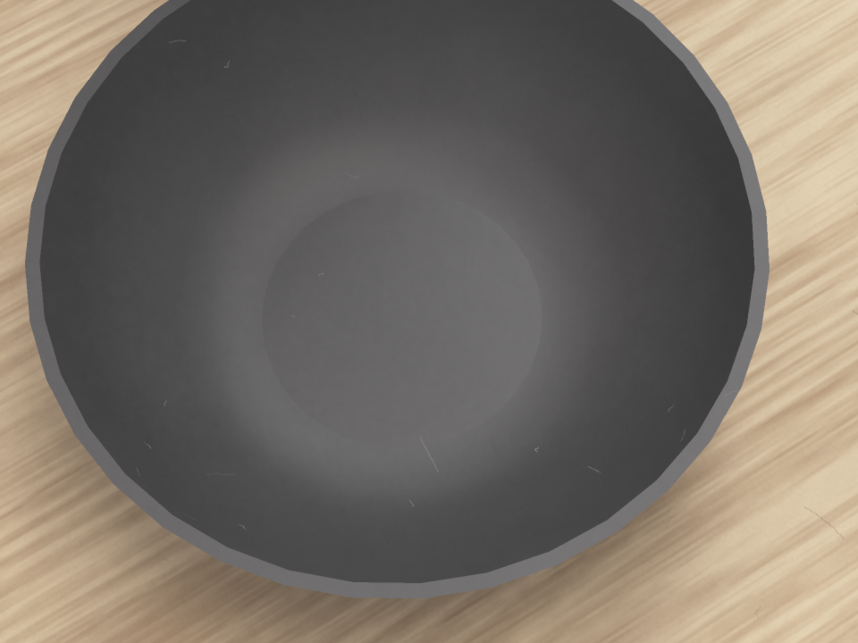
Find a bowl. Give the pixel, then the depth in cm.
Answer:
(397, 280), 43.7 cm

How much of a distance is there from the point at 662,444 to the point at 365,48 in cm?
11.7

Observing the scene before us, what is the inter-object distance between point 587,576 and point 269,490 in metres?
0.070

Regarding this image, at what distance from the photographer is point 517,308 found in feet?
1.423

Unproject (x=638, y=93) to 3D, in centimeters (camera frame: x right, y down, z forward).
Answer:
(4.6, -5.0, 42.4)

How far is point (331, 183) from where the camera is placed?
1.464ft

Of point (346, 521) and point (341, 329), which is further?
point (341, 329)

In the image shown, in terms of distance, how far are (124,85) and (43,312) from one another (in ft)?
0.186

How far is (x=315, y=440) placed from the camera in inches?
16.61

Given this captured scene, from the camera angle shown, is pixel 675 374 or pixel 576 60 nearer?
pixel 675 374

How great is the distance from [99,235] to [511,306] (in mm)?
92

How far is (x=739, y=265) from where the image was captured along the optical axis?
1.309ft

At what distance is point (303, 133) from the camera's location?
0.445 m

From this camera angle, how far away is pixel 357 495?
1.358 feet

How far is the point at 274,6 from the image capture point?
16.98 inches

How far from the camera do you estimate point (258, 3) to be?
42.9 cm

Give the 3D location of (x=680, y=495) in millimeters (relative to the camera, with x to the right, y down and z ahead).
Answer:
(54, 38, 420)
